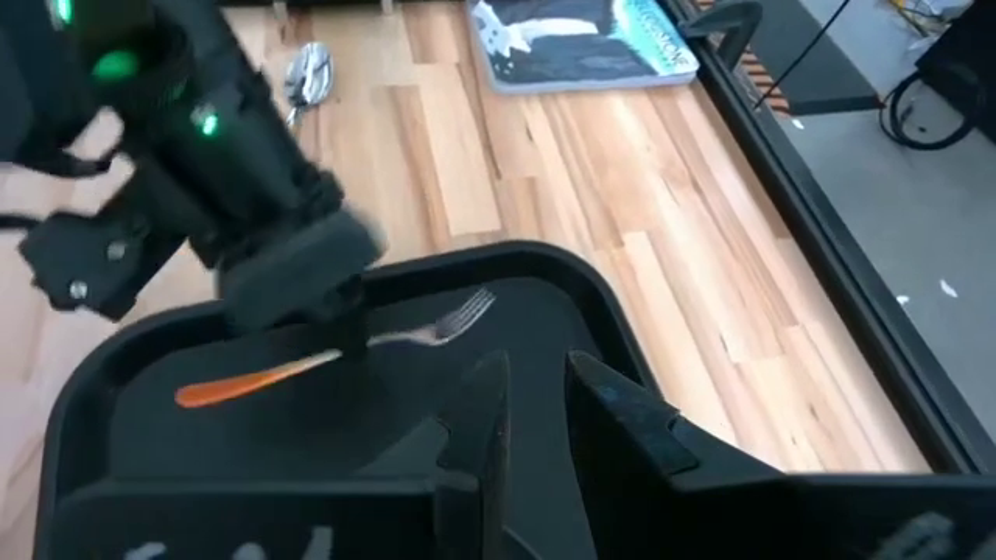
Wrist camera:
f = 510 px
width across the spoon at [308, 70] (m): 0.04
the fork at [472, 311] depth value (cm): 37
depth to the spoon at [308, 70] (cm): 45
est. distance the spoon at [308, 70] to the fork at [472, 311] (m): 0.27
